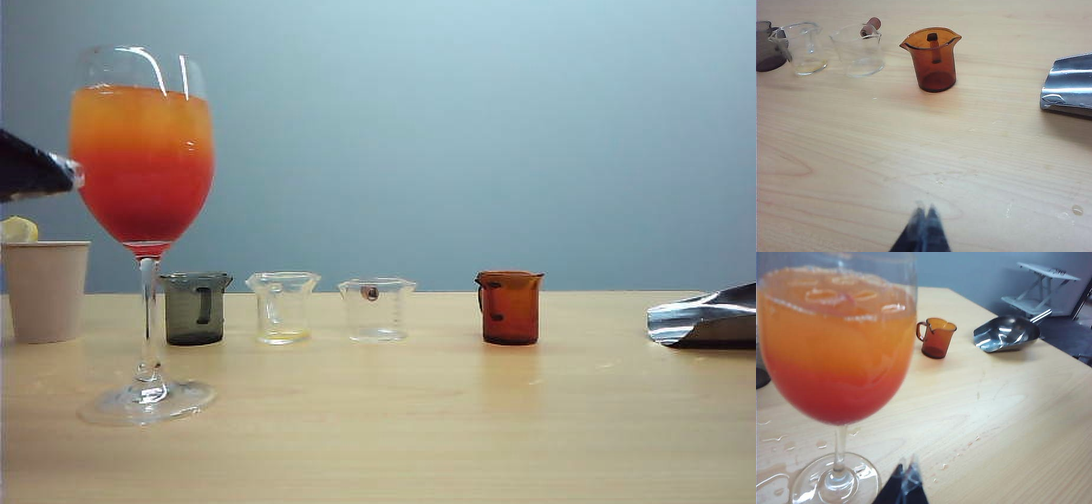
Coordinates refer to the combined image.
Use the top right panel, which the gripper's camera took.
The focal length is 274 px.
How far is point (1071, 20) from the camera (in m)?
0.452
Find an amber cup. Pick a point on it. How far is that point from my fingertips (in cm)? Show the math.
Where the fingertips would meet: at (926, 213), depth ~ 9.6 cm
Amber cup: at (932, 59), depth ~ 30.6 cm
Ahead = object depth - fingertip depth = 30.6 - 9.6 = 21.0 cm
Right of the fingertips ~ -1.4 cm
Down from the fingertips ~ -8.9 cm
Straight-line distance = sqrt(ahead**2 + right**2 + down**2) = sqrt(21.0**2 + (-1.4)**2 + (-8.9)**2) = 22.9 cm
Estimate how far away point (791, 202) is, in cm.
23.3
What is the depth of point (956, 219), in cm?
20.5
